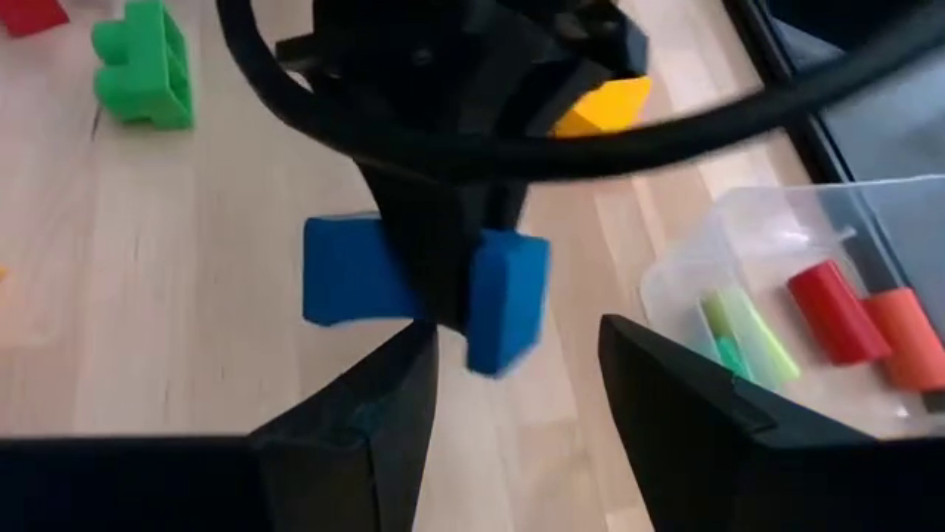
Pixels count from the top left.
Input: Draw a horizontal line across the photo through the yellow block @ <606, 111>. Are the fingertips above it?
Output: No.
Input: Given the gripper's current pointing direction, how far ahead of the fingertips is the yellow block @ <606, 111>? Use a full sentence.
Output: The along-axis distance from the fingertips to the yellow block @ <606, 111> works out to 0.227 metres.
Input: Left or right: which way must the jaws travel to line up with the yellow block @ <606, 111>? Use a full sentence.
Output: The yellow block @ <606, 111> is positioned to the gripper's right.
